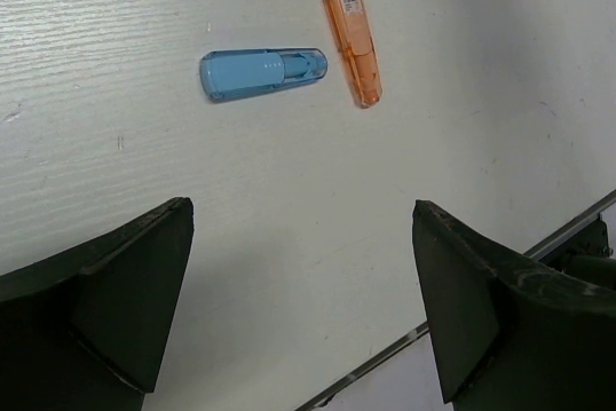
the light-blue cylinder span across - 26 millimetres
